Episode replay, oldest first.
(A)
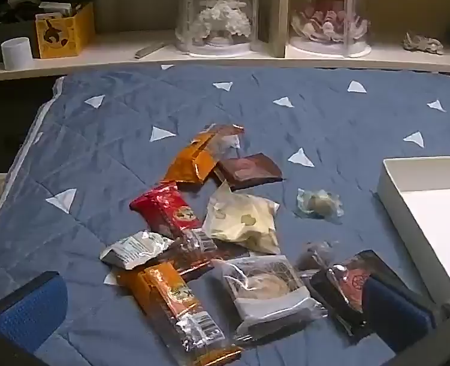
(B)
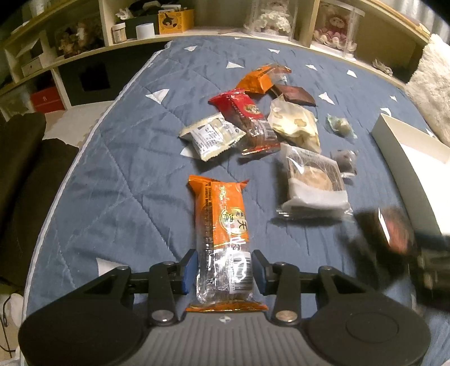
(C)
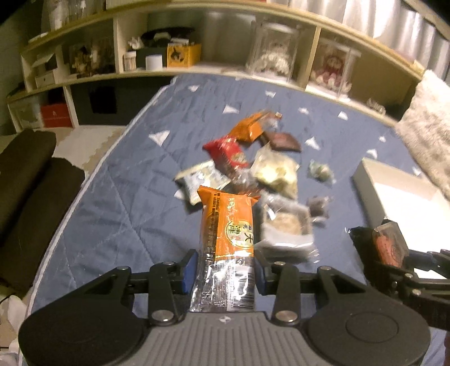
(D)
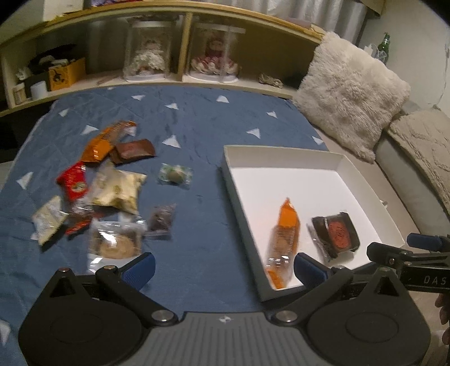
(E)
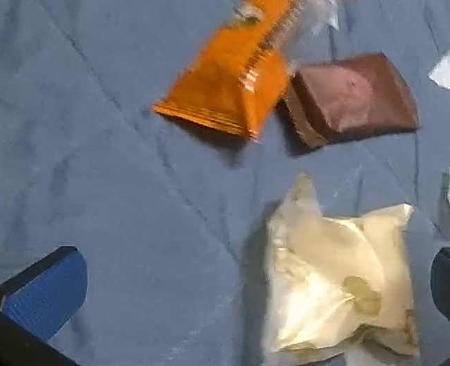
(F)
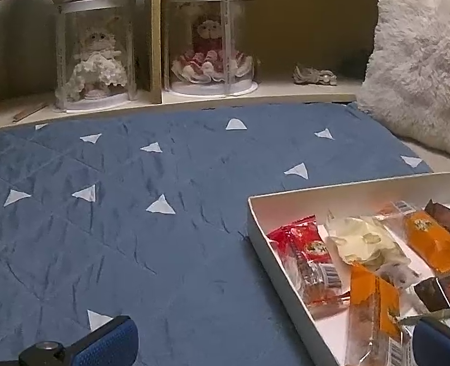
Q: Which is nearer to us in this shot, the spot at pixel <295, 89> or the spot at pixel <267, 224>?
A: the spot at pixel <267, 224>
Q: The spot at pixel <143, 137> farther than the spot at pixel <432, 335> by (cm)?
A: 56 centimetres
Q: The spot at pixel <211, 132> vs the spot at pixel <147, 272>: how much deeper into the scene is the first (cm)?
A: 28 centimetres
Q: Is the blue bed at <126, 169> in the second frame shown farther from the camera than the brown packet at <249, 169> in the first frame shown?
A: no
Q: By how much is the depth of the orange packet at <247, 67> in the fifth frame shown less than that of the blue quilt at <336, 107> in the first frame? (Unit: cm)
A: 48 centimetres
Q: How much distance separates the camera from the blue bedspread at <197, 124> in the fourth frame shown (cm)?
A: 47 centimetres
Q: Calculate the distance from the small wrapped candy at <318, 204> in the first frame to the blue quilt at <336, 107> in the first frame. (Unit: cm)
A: 27 centimetres
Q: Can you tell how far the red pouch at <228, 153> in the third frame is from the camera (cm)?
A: 32 centimetres
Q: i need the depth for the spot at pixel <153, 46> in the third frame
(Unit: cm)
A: 62 centimetres
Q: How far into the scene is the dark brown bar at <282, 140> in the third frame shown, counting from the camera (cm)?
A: 40 centimetres
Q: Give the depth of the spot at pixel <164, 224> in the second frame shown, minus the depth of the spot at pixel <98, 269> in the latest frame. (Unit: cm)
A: -23 centimetres
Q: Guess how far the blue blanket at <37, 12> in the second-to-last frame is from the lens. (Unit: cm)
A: 28 centimetres
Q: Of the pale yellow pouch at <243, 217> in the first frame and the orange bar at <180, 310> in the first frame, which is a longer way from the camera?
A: the pale yellow pouch
